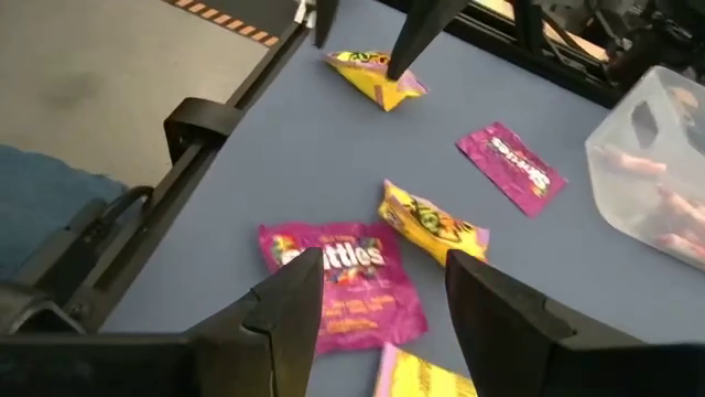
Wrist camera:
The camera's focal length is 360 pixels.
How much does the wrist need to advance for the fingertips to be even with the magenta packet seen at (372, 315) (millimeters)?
52 millimeters
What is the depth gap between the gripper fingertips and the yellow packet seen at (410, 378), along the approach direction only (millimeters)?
31 millimeters
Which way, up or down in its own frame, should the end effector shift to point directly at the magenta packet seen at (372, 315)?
down
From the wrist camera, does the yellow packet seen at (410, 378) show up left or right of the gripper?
right
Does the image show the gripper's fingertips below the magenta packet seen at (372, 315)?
no
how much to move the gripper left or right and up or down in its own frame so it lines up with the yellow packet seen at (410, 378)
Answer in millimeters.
15 millimeters right / 81 millimeters down
